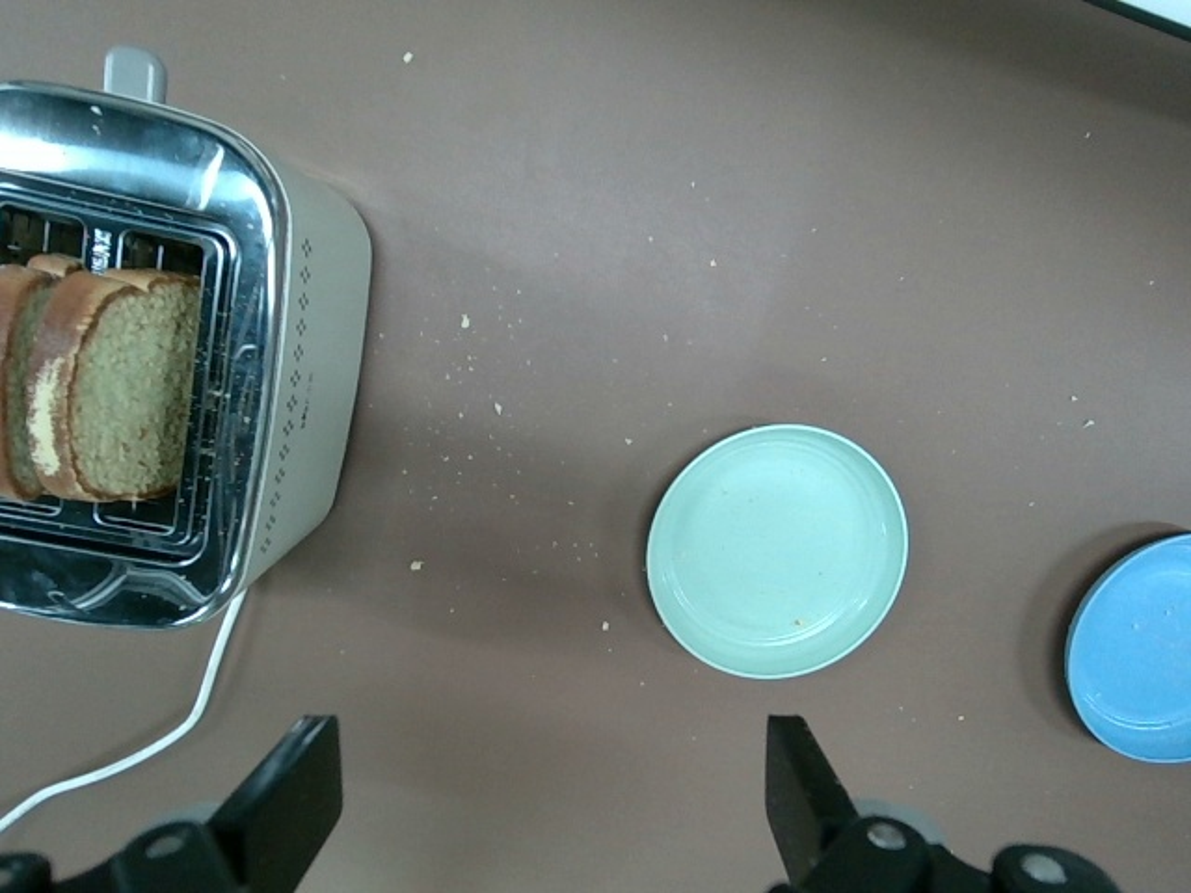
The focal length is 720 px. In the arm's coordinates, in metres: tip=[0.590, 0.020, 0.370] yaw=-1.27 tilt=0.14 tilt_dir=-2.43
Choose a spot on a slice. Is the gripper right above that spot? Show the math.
Slice: at (114, 352)
Going straight down, the gripper lands at: (559, 431)
Error right in the picture ≈ -0.187 m
Error up in the picture ≈ 0.077 m
Picture right, in the arm's axes = (cos(yaw), sin(yaw)) = (cos(-1.27), sin(-1.27)) = (0.296, -0.955)
Picture up, in the arm's axes = (-sin(yaw), cos(yaw)) = (0.955, 0.296)
Move = error right × picture right + error up × picture up = -0.187 × (0.296, -0.955) + 0.077 × (0.955, 0.296) = (0.018, 0.201) m
New position = tip + move = (0.590, 0.020) + (0.018, 0.201) = (0.608, 0.221) m
Distance to move = √(0.018² + 0.201²) = 0.202 m
Lined up (within 0.02 m)? 0.202 ≥ 0.02, so no
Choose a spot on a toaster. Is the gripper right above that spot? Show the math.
Toaster: at (118, 177)
Going straight down, the gripper lands at: (559, 431)
Error right in the picture ≈ -0.189 m
Error up in the picture ≈ 0.152 m
Picture right, in the arm's axes = (cos(yaw), sin(yaw)) = (cos(-1.27), sin(-1.27)) = (0.296, -0.955)
Picture up, in the arm's axes = (-sin(yaw), cos(yaw)) = (0.955, 0.296)
Move = error right × picture right + error up × picture up = -0.189 × (0.296, -0.955) + 0.152 × (0.955, 0.296) = (0.089, 0.225) m
New position = tip + move = (0.590, 0.020) + (0.089, 0.225) = (0.679, 0.245) m
Distance to move = √(0.089² + 0.225²) = 0.242 m
Lined up (within 0.02 m)? 0.242 ≥ 0.02, so no
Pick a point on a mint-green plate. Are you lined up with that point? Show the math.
Mint-green plate: at (778, 534)
Going straight down, the gripper lands at: (559, 431)
Error right in the picture ≈ 0.167 m
Error up in the picture ≈ -0.084 m
Picture right, in the arm's axes = (cos(yaw), sin(yaw)) = (cos(-1.27), sin(-1.27)) = (0.296, -0.955)
Picture up, in the arm's axes = (-sin(yaw), cos(yaw)) = (0.955, 0.296)
Move = error right × picture right + error up × picture up = 0.167 × (0.296, -0.955) + (-0.084) × (0.955, 0.296) = (-0.031, -0.184) m
New position = tip + move = (0.590, 0.020) + (-0.031, -0.184) = (0.559, -0.164) m
Distance to move = √((-0.031)² + (-0.184)²) = 0.187 m
Lined up (within 0.02 m)? 0.187 ≥ 0.02, so no
